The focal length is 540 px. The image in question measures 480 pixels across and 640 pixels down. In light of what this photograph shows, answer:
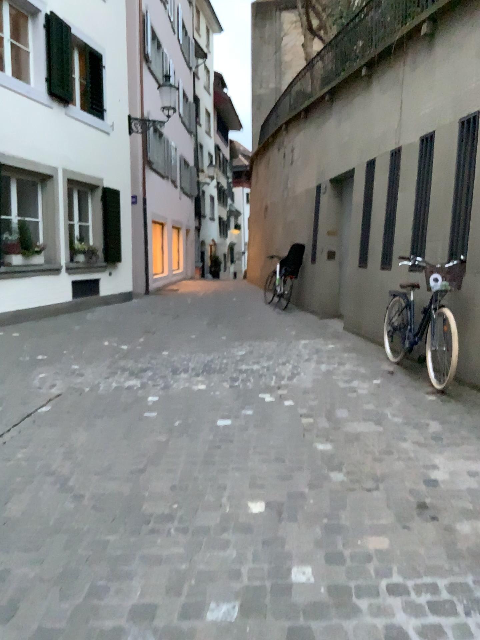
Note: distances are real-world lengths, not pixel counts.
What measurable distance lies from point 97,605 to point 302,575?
79cm

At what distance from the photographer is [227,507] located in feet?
8.96

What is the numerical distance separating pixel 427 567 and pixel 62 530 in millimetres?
1641

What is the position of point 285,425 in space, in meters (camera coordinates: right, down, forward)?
(0.34, 0.84, 4.02)

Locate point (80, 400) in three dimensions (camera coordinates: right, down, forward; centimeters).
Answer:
(-142, 78, 478)

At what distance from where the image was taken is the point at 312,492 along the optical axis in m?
2.87

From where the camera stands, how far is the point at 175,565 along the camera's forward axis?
223cm

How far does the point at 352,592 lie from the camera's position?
6.62 ft

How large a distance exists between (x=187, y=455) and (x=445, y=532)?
1.63 metres

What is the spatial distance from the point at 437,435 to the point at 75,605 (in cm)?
263

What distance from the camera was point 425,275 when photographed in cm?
489

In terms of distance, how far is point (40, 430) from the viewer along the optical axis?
4055 mm

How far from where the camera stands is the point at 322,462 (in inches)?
129

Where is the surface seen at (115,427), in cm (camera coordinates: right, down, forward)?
(-94, 86, 405)

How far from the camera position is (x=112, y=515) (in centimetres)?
268

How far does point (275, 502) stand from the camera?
9.09 feet
